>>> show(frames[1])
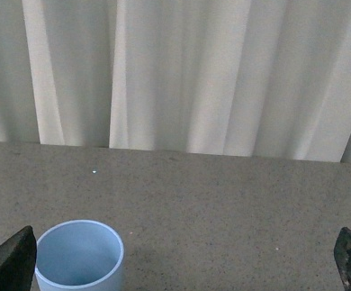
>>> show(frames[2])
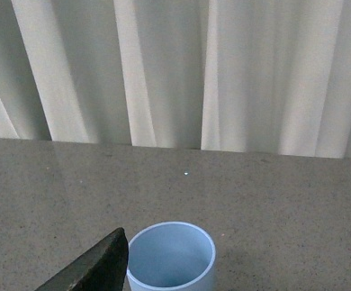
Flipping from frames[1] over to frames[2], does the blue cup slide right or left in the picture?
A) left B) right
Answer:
B
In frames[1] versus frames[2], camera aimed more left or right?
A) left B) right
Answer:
B
